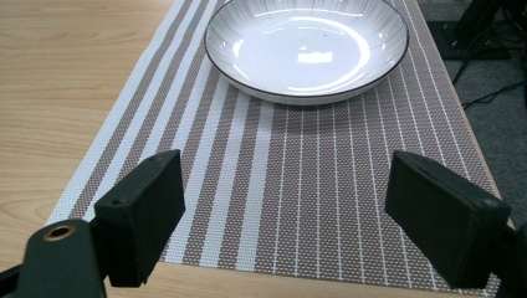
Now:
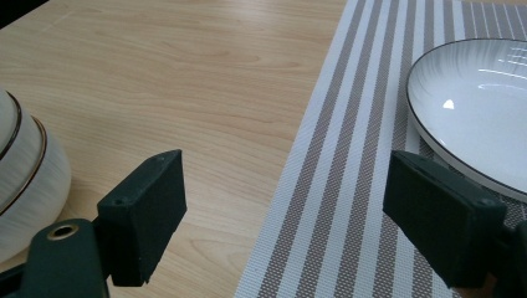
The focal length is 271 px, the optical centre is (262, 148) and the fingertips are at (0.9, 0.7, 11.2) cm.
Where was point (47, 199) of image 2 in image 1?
out of view
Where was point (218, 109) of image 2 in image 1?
[48, 86]
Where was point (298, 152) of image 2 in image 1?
[119, 108]
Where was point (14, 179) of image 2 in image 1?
out of view
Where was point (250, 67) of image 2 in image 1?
[87, 43]
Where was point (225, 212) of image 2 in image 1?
[40, 173]
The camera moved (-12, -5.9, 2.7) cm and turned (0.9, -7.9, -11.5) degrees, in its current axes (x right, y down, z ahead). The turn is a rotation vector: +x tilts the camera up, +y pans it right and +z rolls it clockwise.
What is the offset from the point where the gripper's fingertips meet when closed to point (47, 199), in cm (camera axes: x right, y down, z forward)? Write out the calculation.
Same point in image 1: out of view, so can't triangulate
Estimated depth ≈ 17.8 cm
Right of the camera ≈ -14.3 cm
Down from the camera ≈ 3.4 cm
From the fingertips = (right, down, depth) - fingertips = (-14.3, 3.4, 17.8) - (0.9, 0.7, 11.2) = (-15.2, 2.7, 6.6) cm
Would closing now pinch that exact spot? no
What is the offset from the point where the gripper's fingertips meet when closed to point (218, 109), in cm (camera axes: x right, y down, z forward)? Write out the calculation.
Same point in image 1: (48, 86)
Lens distortion: small
Without the rotation = (48, 86) rotated by (-0.9, 7.9, 11.5) degrees = (118, 62)
Shift in x = 118 - 218 = -100 px
Pixels from centre = 118 - 262 = -144 px
Depth = (focal length × move right - pixels from centre × move ahead) / shift = (271 × (-12) - (-144) × 2.7) / (-100) = (-3252 - (-388.8)) / (-100) = -2863.2 / (-100) = 28.6 cm
Right of the camera = (x - centre x) × depth / focal length = (218 - 262) × 28.6 / 271 = -4.6 cm
Down from the camera = (y - centre y) × depth / focal length = (109 - 148) × 28.6 / 271 = -4.1 cm
From the fingertips = (right, down, depth) - fingertips = (-4.6, -4.1, 28.6) - (0.9, 0.7, 11.2) = (-5.5, -4.8, 17.4) cm
Would closing now pinch that exact spot? no
